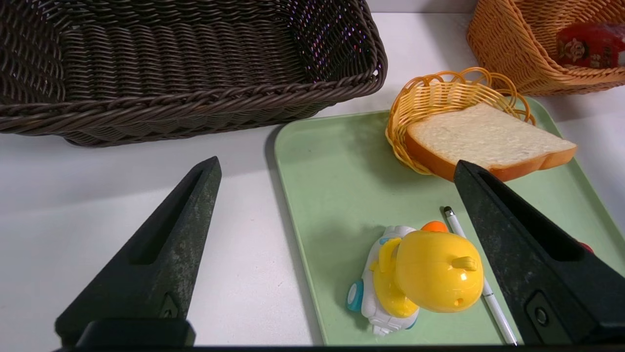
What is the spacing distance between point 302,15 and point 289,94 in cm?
16.8

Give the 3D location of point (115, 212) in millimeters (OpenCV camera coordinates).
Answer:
(-165, 29, 262)

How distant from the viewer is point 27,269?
9.18 inches

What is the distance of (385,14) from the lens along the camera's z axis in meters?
0.445

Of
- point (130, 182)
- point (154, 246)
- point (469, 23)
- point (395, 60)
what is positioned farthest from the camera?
point (469, 23)

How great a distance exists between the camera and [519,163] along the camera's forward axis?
0.869 ft

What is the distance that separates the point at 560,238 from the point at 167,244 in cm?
10.0

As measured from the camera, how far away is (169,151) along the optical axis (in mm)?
294

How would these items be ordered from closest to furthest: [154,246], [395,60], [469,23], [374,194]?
[154,246]
[374,194]
[395,60]
[469,23]

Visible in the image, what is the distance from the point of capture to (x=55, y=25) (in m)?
0.286

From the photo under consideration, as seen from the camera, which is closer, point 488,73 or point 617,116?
point 488,73

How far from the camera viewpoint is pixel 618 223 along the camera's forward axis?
391 mm

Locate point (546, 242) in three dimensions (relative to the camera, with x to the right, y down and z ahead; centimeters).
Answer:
(6.2, 1.7, 8.3)

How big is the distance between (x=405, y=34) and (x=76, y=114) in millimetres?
404

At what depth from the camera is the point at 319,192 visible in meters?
0.310

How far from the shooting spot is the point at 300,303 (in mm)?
267

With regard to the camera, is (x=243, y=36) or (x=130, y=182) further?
(x=243, y=36)

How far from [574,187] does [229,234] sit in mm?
427

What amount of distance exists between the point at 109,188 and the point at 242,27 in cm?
21.9

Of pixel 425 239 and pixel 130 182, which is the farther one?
pixel 130 182

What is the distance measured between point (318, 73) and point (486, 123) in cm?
18.2

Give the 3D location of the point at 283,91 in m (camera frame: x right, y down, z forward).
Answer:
(-0.020, -0.063, 0.229)

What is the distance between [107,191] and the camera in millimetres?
267
